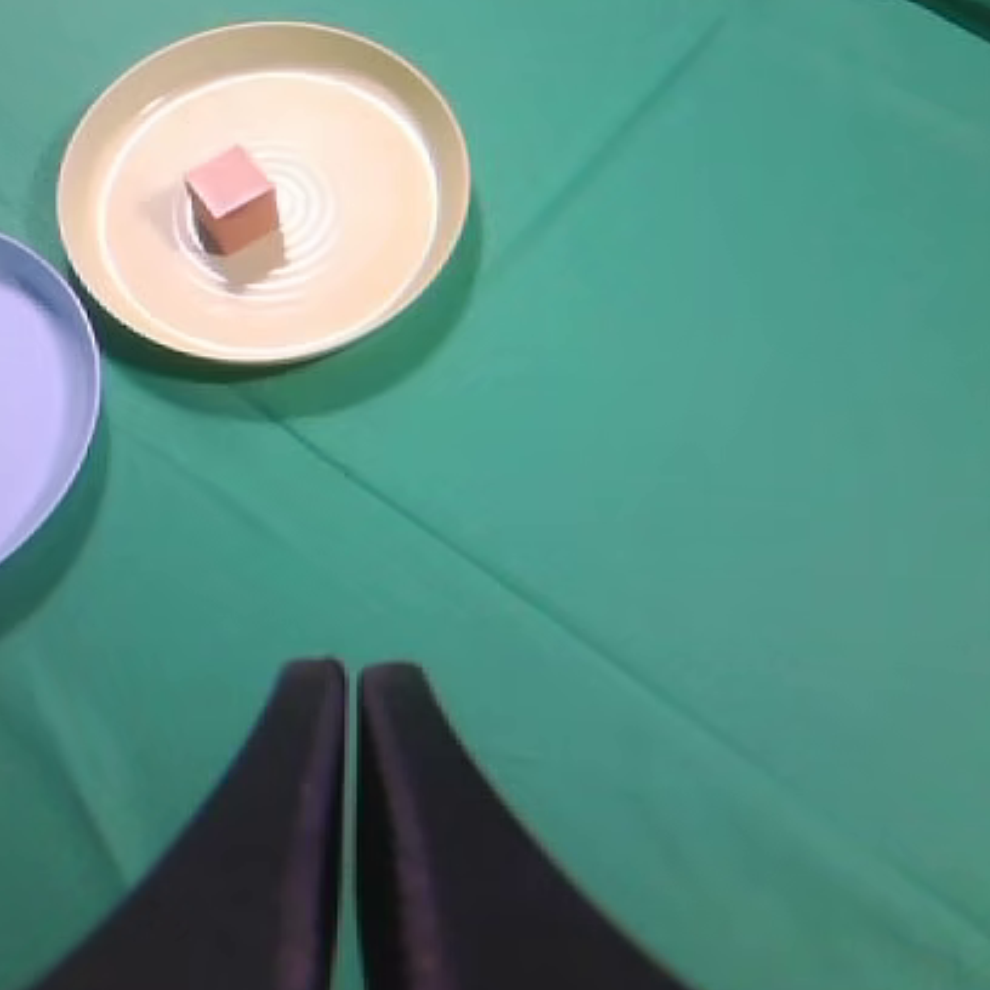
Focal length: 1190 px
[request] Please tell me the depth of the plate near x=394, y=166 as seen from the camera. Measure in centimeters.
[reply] I'd say 55.9 cm.
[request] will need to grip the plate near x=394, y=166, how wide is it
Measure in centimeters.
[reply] About 18.8 cm across.
